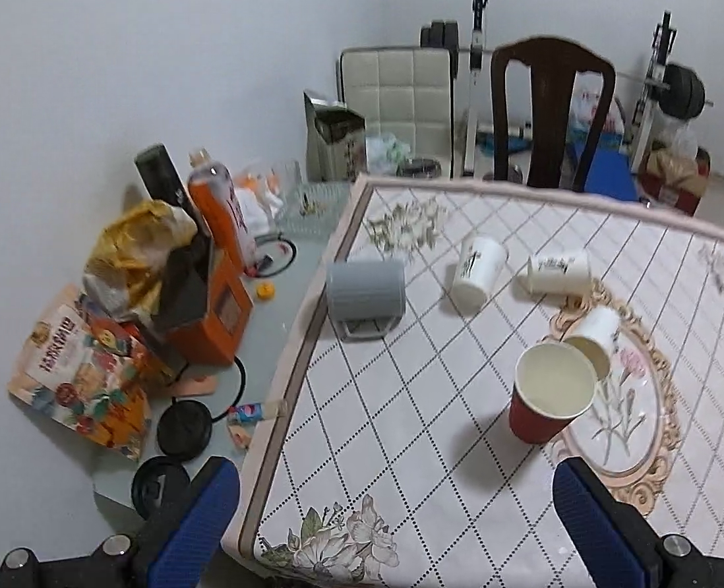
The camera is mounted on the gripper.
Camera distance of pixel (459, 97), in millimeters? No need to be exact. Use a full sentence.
The distance between the camera and pixel (459, 97) comes out to 2206 millimetres.

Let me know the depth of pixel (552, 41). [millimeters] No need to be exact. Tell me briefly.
Looking through the camera, pixel (552, 41) is about 998 millimetres away.

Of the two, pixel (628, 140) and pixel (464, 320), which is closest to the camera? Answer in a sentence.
In this photo, of pixel (628, 140) and pixel (464, 320), the one closer to the camera is pixel (464, 320).

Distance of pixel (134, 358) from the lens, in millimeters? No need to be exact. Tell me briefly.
The camera sees pixel (134, 358) at a depth of 503 millimetres.

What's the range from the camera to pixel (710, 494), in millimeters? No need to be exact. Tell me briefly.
From the lens, pixel (710, 494) is about 323 millimetres away.

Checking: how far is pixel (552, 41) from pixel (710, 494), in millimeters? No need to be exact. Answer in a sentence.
The segment joining pixel (552, 41) and pixel (710, 494) has a length of 1269 millimetres.

